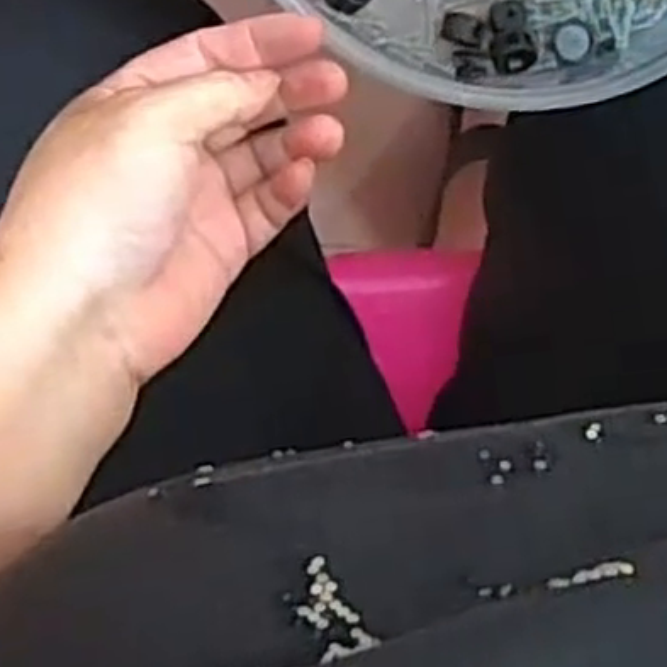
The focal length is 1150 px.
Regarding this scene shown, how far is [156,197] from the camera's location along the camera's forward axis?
1.086ft

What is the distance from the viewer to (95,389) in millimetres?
335

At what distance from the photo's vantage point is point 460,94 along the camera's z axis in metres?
0.388

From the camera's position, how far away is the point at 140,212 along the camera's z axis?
1.077 feet

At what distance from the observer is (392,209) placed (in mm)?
922

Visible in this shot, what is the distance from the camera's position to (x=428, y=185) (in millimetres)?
923

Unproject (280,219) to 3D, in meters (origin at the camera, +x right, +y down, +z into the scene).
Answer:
(-0.018, -0.039, 0.394)

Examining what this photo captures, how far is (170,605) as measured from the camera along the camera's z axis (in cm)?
20.8

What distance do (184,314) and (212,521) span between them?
141 mm

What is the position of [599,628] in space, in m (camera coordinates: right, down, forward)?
(0.039, 0.042, 0.175)

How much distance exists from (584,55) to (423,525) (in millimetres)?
266

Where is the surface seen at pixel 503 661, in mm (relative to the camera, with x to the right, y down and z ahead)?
(24, 45, 169)

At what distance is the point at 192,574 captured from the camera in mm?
215

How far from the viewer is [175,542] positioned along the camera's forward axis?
8.88 inches

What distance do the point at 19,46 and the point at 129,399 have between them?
17.9 cm

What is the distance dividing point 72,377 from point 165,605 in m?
0.132
